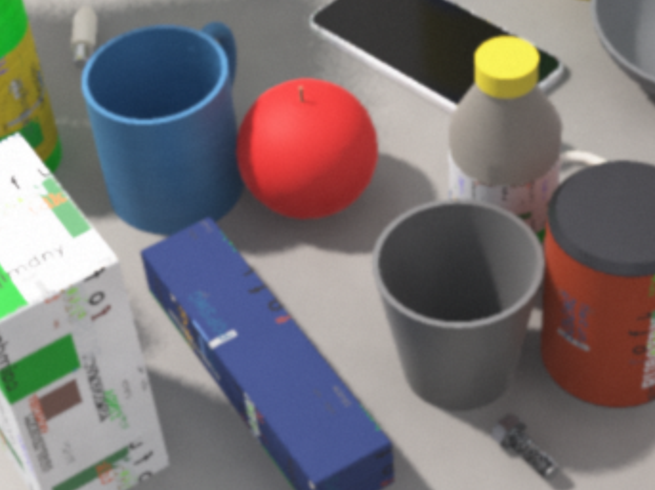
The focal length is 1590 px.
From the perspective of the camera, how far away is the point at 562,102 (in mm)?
962

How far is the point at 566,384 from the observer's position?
81.0 centimetres

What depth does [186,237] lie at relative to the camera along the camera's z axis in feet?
2.823

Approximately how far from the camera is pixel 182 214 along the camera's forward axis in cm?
89.8

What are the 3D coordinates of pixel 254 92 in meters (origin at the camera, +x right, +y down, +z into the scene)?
(-0.045, -0.095, 0.987)

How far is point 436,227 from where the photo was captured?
31.76 inches

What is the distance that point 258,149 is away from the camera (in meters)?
0.867

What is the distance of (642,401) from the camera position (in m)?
0.804

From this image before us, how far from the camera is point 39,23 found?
1.046 meters

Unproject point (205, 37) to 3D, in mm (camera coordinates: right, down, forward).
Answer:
(-69, -117, 888)

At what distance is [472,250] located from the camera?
81.6 cm

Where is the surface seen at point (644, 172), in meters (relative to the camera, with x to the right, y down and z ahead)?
(0.151, -0.035, 0.767)
